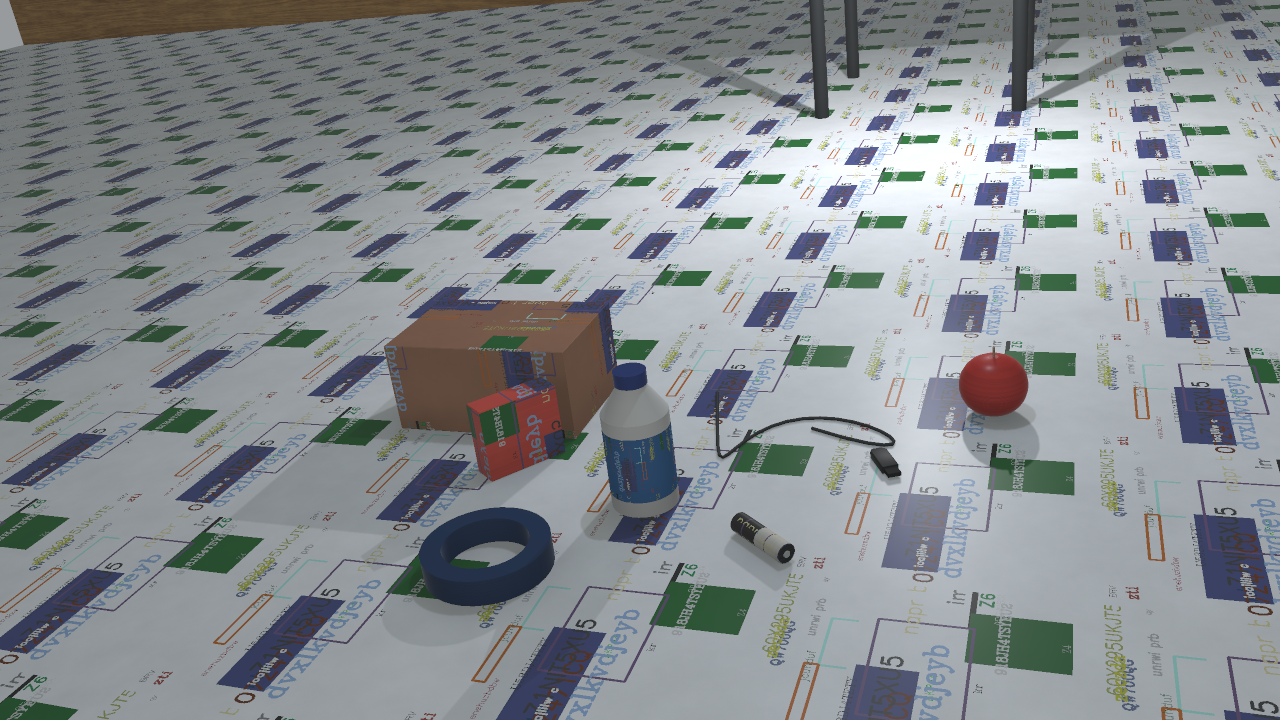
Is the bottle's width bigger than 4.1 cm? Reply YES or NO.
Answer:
YES
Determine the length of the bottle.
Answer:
around 14.0 cm
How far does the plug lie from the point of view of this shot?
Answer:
around 105.6 cm
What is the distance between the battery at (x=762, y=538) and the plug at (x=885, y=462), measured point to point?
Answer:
around 17.0 cm
